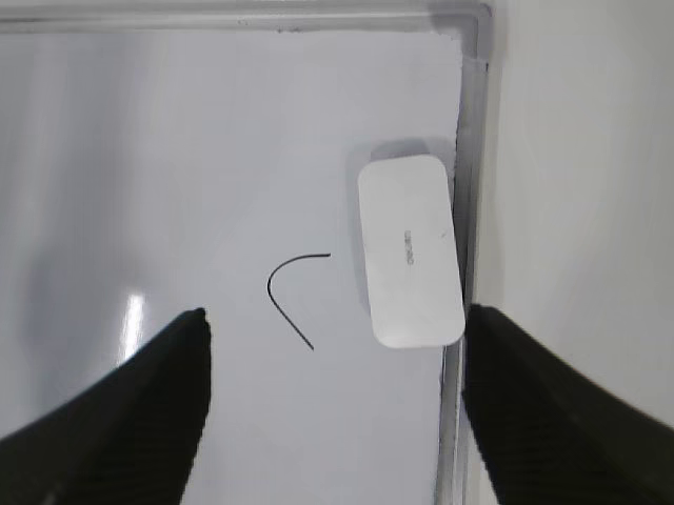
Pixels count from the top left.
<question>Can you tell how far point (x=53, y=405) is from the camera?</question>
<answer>415 millimetres</answer>
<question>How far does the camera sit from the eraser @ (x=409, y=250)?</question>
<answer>345 millimetres</answer>
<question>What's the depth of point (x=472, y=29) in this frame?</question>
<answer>381 millimetres</answer>
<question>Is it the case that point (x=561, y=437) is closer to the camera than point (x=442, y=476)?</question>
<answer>Yes</answer>
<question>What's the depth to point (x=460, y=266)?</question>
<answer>369 millimetres</answer>
